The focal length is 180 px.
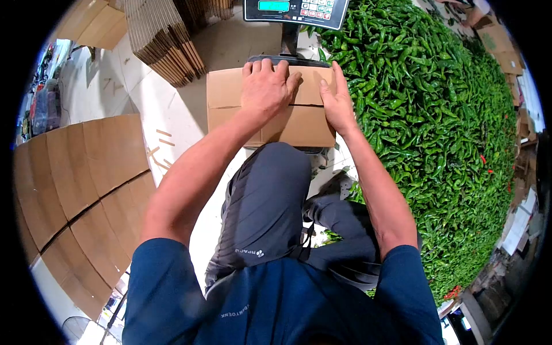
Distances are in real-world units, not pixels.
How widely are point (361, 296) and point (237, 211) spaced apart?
278 millimetres

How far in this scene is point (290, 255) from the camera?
0.394 meters

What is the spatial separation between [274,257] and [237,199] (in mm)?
146

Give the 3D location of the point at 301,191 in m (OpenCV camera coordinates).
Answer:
(0.039, 0.033, 0.344)

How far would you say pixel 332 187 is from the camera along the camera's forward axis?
0.699m

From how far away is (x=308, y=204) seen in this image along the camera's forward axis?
0.713m

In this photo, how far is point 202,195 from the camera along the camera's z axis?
232mm

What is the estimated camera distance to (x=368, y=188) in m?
0.324

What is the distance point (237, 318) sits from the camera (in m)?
0.150

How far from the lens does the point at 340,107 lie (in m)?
0.320

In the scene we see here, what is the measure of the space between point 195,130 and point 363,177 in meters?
0.654

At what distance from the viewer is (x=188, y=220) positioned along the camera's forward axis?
205 millimetres

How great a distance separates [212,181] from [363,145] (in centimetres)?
28.2

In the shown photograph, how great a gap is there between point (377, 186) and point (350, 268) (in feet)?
0.733

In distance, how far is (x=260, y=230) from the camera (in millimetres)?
329

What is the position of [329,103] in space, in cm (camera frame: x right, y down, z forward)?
(9.7, -14.0, 32.2)

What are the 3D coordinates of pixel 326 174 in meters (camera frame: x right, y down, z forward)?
(0.194, 0.001, 0.738)
